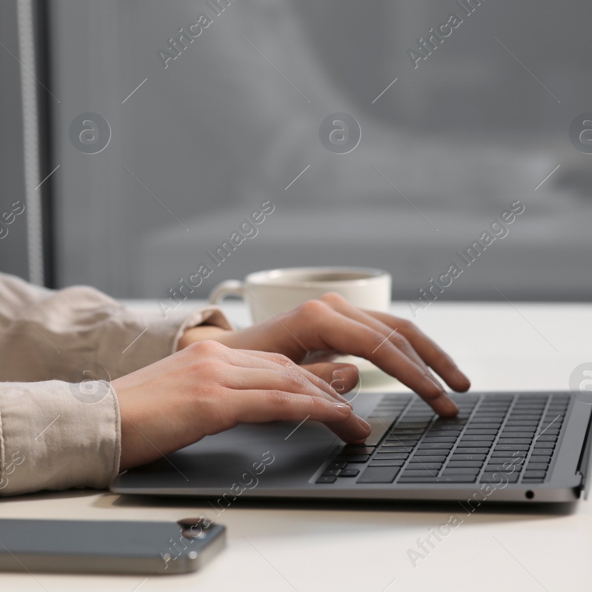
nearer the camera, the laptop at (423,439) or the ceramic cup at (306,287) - the laptop
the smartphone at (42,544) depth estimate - 54.2 centimetres
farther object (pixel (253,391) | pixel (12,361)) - pixel (12,361)
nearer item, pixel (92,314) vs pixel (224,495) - pixel (224,495)
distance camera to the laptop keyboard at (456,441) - 64.7 centimetres
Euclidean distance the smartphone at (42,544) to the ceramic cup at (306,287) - 35.3 centimetres
